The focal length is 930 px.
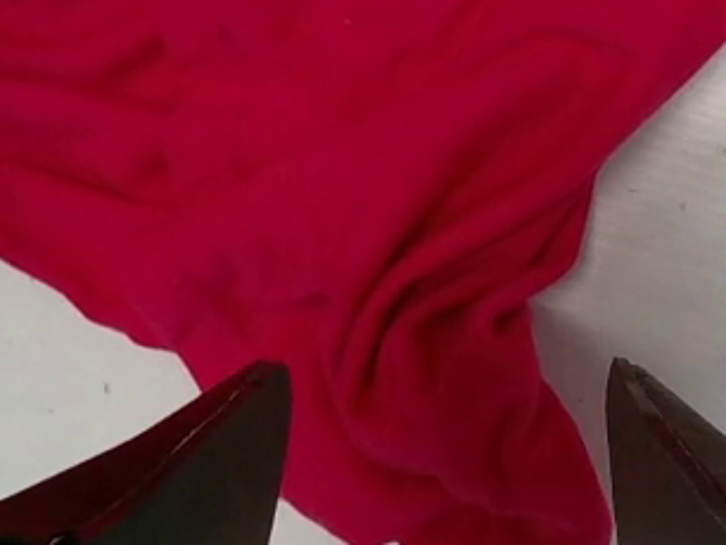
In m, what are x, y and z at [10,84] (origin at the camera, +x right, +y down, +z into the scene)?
(-0.098, -0.053, 0.275)

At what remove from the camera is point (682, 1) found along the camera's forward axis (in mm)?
211

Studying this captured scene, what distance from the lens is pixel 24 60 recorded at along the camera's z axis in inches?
10.80

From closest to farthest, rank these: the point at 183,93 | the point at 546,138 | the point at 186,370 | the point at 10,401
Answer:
the point at 546,138
the point at 183,93
the point at 186,370
the point at 10,401

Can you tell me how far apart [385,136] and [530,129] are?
0.036m

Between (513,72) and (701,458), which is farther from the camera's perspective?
(513,72)

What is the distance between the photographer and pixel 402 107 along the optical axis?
23.3 centimetres

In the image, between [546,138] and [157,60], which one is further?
[157,60]

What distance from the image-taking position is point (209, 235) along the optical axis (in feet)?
0.812

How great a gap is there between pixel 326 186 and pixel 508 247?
4.8 cm

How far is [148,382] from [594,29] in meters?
0.174

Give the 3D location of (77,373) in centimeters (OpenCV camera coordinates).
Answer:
(-9.0, 3.2, 30.9)

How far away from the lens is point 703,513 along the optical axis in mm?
84

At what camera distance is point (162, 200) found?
270 millimetres

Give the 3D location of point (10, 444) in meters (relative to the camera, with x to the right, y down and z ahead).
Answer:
(-0.116, 0.057, 0.325)

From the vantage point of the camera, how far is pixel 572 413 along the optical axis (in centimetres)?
25.8

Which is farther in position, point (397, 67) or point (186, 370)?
point (186, 370)

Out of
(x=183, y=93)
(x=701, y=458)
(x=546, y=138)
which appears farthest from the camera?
(x=183, y=93)

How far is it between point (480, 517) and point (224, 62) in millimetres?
140

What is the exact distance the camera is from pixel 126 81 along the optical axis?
27.1 centimetres

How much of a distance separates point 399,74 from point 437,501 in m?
0.111

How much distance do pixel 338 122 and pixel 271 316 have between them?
0.055 metres

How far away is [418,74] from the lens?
23.8cm
